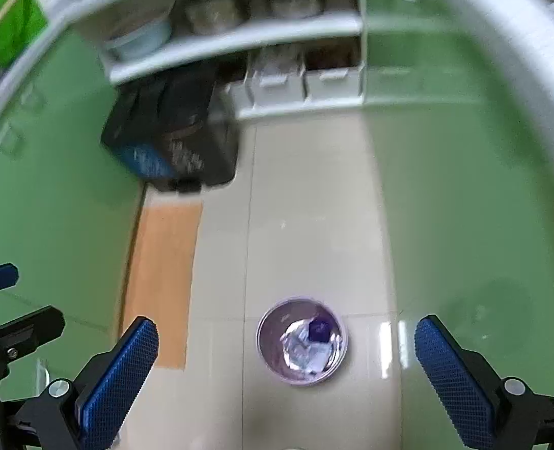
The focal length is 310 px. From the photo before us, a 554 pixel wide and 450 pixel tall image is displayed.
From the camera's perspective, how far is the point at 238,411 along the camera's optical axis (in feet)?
2.634

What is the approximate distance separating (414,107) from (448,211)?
20.6 centimetres

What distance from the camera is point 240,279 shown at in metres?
0.990

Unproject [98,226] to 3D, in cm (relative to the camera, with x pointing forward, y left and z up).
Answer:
(92.5, 60.1, -0.2)

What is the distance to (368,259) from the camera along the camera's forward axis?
36.77 inches

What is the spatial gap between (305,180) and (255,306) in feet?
1.551

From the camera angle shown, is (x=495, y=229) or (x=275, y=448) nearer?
(x=495, y=229)

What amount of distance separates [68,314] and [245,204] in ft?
2.317

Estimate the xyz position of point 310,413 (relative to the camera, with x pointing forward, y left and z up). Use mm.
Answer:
(763, -92, -532)

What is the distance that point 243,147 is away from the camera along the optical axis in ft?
4.072

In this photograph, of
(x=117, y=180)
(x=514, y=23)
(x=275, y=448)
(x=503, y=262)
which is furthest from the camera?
(x=117, y=180)

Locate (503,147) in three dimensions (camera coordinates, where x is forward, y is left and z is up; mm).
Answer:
(199, -183, 65)

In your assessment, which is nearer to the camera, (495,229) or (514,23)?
(514,23)

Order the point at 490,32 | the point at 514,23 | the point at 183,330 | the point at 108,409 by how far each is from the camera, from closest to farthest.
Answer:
the point at 108,409, the point at 514,23, the point at 490,32, the point at 183,330

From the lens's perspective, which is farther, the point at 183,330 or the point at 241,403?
the point at 183,330

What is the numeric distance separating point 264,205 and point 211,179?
0.749ft

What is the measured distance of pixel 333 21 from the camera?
2.820 feet

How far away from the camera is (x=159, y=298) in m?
1.017

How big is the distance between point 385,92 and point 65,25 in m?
1.010

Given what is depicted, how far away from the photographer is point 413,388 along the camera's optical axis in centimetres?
59.3

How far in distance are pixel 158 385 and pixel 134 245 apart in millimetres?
541

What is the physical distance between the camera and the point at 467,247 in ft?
1.014

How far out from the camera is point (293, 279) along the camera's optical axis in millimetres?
955
